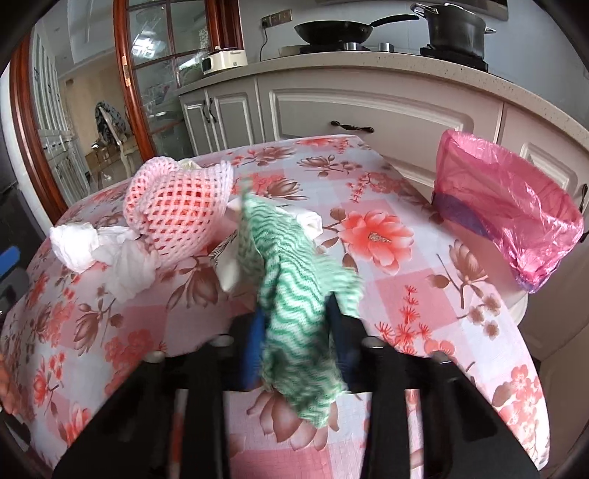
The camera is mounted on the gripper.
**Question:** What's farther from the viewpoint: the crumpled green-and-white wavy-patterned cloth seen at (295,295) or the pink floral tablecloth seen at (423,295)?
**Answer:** The pink floral tablecloth.

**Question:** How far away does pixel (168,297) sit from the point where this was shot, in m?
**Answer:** 0.175 m.

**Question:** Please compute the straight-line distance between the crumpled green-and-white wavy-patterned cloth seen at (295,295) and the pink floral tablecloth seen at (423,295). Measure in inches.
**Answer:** 4.7 in.

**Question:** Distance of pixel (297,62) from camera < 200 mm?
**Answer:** No.

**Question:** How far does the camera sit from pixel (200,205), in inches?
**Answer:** 7.3 in.

